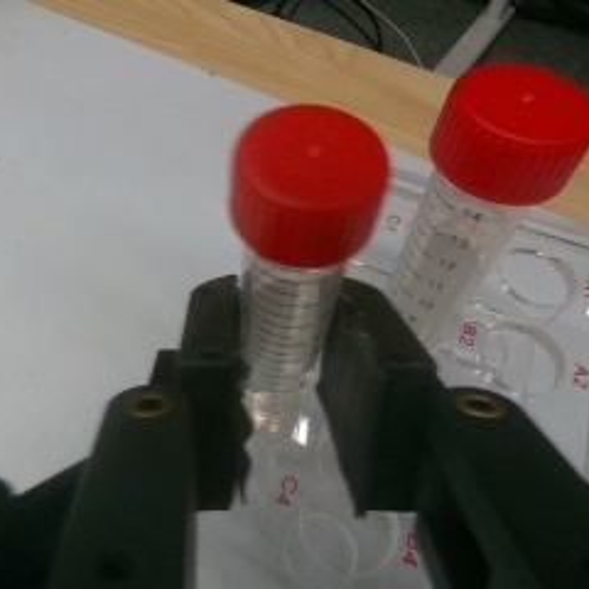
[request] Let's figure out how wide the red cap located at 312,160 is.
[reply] 0.015 m.
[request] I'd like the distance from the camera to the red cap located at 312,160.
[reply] 0.055 m.
